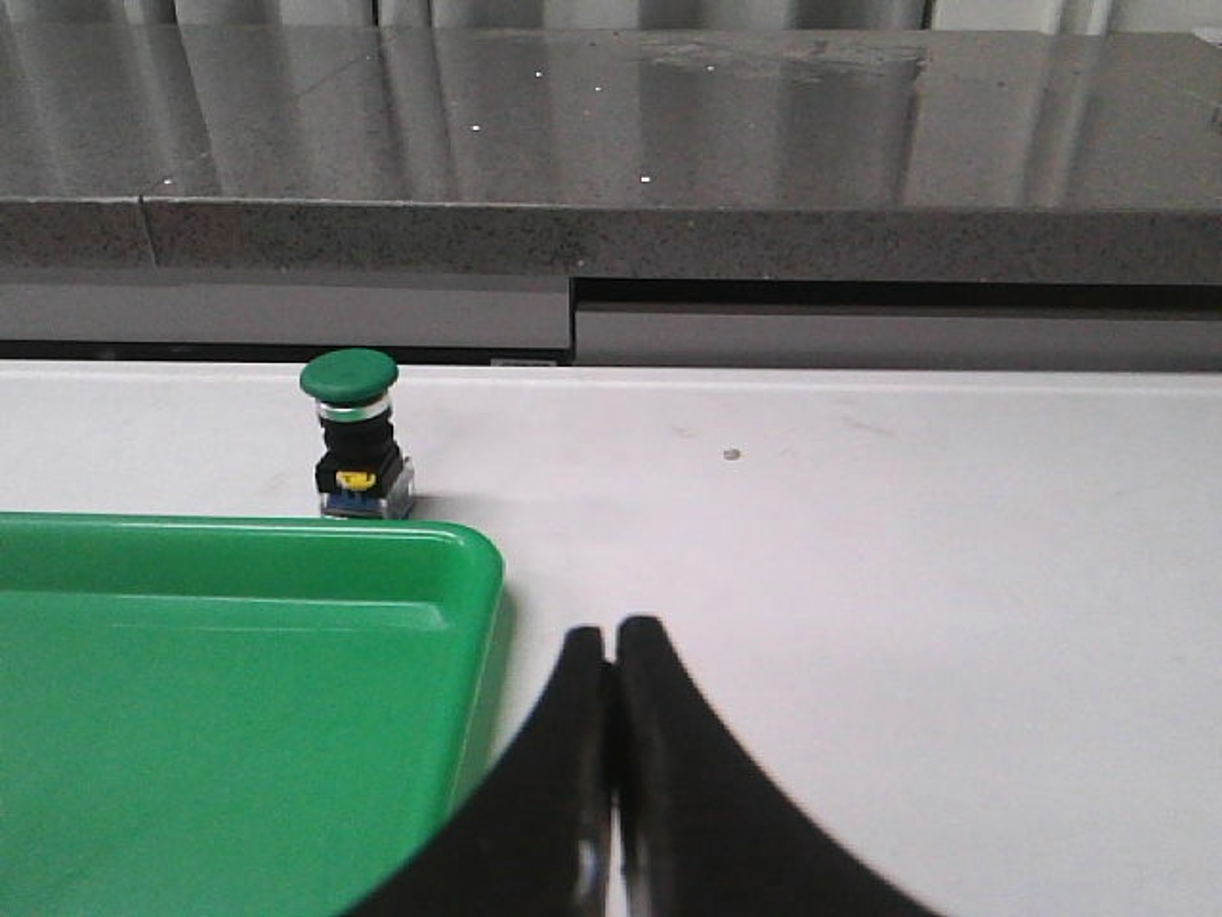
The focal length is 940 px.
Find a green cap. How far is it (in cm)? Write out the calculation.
Position in the image: (340, 377)
Edge pixels: (300, 376), (396, 376)
Apparent size = 396 - 300 = 96 px
Physical size ≈ 3.7 cm
Depth = focal length × physical size / apparent size = 940 × 3.7 / 96 = 36.2 cm
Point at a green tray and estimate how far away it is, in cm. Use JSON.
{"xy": [239, 696], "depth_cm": 32.9}
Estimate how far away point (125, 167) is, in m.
0.546
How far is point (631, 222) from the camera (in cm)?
49.2
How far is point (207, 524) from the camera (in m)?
0.370
